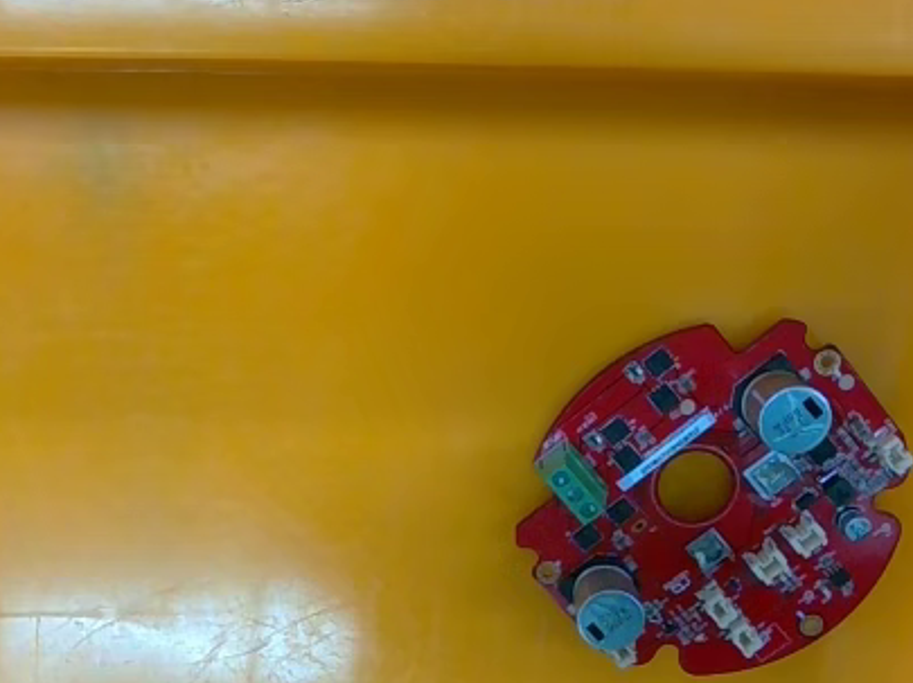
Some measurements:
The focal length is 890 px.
Q1. is the grey capacitor at (787,415) thinner than 4.6 centimetres across
A1. yes

Q2. Width of the circuit board greater than 3.6 centimetres?
A2. yes

Q3. Not the length, the width: how wide is the green terminal block (cm)? Tell me briefly.
A3. About 1.1 centimetres.

Q4. Taking depth into account, what's the distance between the grey capacitor at (787,415) and the circuit board at (801,526) (cm)? Tell me briefly.
A4. approx 3.8 centimetres

Q5. Need the green terminal block's length. [cm] Tell me briefly.
A5. Somewhere around 2.0 centimetres.

